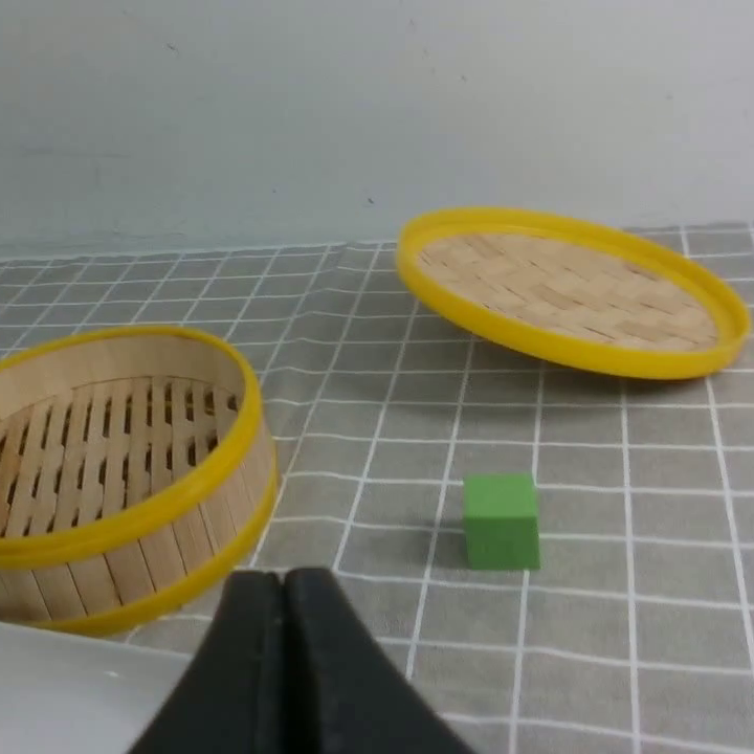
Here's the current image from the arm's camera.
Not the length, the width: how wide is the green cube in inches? 1.4
